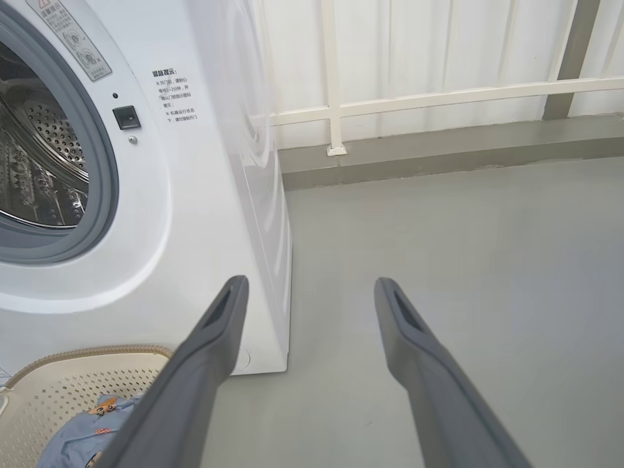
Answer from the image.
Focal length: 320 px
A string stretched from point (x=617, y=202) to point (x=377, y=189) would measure 0.615 m.
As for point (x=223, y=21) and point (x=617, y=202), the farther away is point (x=617, y=202).
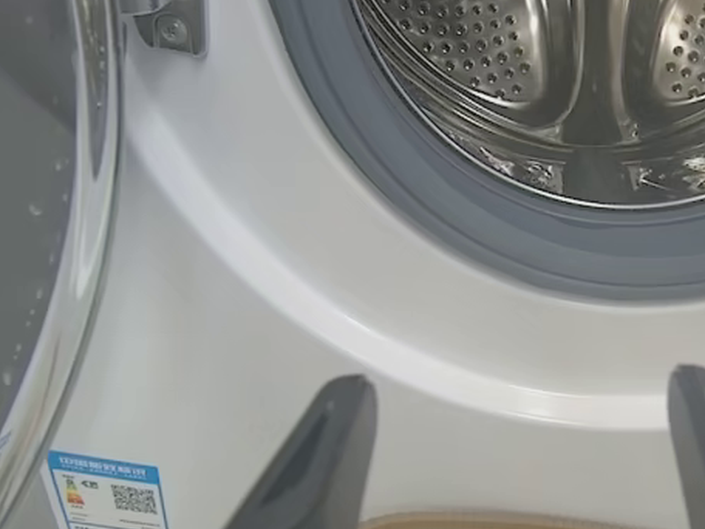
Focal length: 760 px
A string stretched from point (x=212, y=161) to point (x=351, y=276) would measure 0.083 m.
